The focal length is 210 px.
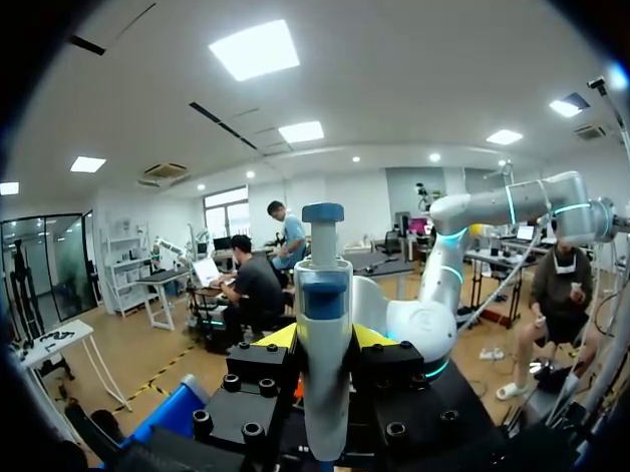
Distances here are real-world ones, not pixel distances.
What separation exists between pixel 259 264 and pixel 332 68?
1.93m

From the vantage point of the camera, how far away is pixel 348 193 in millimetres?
5293

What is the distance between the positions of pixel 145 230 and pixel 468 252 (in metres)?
5.92

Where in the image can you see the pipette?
[322,296]

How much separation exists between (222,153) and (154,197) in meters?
2.53

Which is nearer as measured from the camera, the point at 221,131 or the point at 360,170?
the point at 221,131

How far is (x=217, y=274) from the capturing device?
2096 mm

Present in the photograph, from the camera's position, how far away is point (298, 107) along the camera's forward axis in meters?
2.25

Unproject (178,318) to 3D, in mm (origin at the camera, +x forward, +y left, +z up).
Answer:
(2746, 2238, -1296)

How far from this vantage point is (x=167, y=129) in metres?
1.91

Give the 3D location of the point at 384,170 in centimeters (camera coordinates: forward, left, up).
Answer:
(516.4, -179.6, 171.4)

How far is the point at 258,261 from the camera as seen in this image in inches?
71.77

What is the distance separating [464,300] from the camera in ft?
7.75

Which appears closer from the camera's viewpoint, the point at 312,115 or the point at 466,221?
the point at 466,221

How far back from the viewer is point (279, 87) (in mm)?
1764

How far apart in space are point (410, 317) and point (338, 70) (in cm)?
212.4

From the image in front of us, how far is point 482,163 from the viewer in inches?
166.94

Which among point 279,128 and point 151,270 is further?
point 151,270
